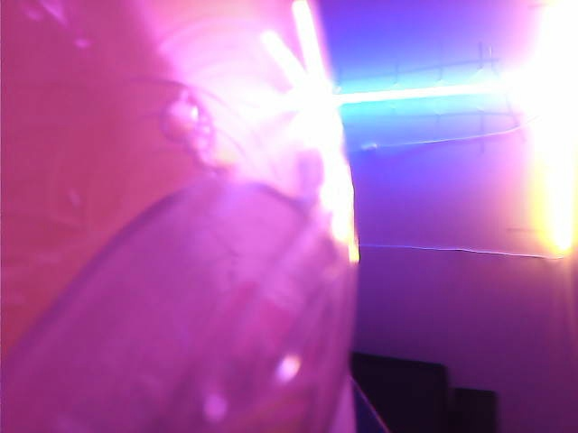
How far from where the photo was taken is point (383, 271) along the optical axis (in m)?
1.727

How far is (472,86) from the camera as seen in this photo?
157.3 cm

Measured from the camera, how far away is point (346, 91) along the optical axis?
1.714m

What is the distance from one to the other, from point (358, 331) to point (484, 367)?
19.53 inches

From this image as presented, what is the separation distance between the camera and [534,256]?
155.4cm

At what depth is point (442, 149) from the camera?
1.634 metres

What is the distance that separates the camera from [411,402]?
4.813 feet

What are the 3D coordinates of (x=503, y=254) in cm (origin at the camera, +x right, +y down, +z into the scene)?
(80.5, 15.3, 158.7)

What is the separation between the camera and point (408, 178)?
1.681 metres

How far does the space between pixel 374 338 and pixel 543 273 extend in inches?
27.23

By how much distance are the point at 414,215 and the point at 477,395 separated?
2.269 ft

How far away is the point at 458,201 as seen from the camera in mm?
1632

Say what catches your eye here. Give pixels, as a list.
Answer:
- mineral water bottle [181, 271]

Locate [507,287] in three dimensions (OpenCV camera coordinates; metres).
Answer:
(0.816, 0.277, 1.582)

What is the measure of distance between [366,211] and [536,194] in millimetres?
635
